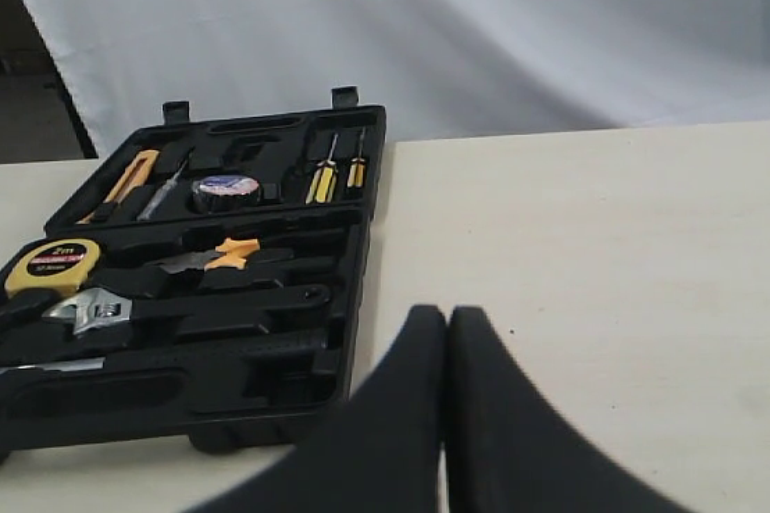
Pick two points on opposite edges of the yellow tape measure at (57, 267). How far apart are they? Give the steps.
Real size ≈ 6.0 cm
Endpoints: (14, 267), (92, 267)
Apparent size = 92 - 14 = 78 px
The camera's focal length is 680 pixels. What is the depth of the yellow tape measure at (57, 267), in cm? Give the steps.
Distance from the camera = focal length × real size / apparent size = 680 × 6.0 / 78 = 52.3 cm
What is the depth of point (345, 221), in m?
0.547
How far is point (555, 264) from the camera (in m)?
0.498
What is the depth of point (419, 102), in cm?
96.9
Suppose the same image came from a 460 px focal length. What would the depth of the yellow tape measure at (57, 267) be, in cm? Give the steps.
Distance from the camera = focal length × real size / apparent size = 460 × 6.0 / 78 = 35.4 cm
